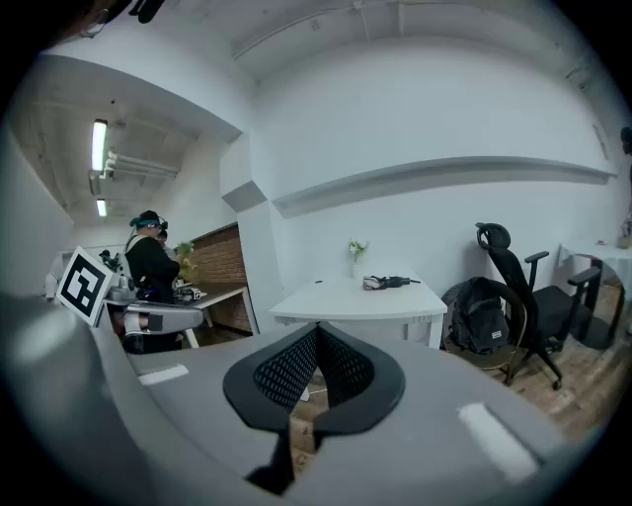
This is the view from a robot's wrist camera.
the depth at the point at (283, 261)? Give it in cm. 123.3 cm.
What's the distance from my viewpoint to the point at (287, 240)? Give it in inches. 52.2 in.
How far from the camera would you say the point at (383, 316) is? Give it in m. 0.520 m.
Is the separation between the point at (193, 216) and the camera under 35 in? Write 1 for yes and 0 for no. 0
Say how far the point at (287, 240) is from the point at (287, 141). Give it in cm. 85.6 cm.
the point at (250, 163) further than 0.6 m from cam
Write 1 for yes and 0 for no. 1
